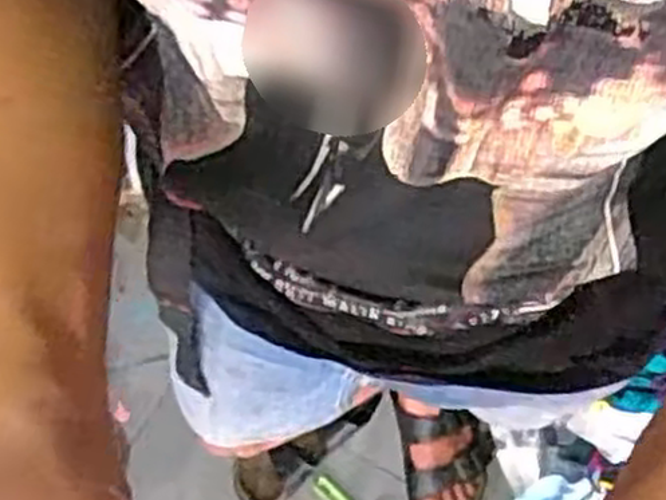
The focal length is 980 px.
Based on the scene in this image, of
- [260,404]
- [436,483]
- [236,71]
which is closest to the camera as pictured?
[236,71]

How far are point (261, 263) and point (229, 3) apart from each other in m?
0.193

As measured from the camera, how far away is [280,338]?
571 mm

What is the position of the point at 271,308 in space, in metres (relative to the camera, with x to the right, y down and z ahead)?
(-0.032, 0.032, 0.541)

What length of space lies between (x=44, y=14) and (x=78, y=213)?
3.22 inches

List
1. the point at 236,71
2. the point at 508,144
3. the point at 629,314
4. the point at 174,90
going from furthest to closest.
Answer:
the point at 629,314 → the point at 174,90 → the point at 236,71 → the point at 508,144

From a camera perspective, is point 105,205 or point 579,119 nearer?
point 579,119

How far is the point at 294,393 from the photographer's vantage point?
780 mm

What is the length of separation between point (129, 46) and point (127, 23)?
1.0cm

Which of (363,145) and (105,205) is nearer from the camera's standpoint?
(363,145)

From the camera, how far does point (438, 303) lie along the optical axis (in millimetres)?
455

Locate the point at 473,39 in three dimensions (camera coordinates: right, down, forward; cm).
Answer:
(3.9, -5.8, 26.4)

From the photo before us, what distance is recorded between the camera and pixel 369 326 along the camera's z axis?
0.512 metres

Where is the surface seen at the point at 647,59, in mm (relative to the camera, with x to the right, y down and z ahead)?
(86, -52, 259)

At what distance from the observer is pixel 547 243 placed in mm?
421

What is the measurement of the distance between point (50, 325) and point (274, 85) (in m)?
0.111

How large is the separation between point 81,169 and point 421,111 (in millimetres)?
150

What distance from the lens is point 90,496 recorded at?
1.005 ft

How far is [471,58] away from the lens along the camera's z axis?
267mm

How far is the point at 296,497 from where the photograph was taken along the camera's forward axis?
1376mm

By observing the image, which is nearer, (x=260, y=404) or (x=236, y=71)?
(x=236, y=71)

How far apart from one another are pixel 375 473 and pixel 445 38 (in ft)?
3.804

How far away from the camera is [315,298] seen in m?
0.495
